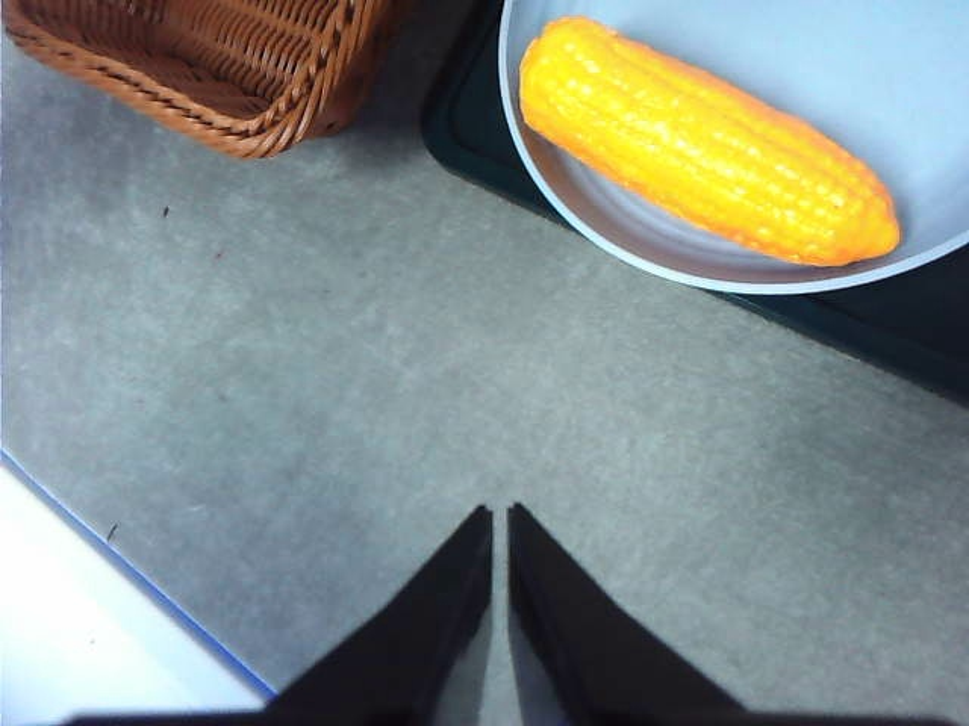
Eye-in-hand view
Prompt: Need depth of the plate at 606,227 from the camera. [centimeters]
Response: 24.3cm

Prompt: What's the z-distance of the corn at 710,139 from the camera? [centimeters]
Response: 21.2cm

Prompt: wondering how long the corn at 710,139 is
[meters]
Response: 0.135m

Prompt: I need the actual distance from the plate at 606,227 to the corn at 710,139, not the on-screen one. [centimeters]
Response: 4.6cm

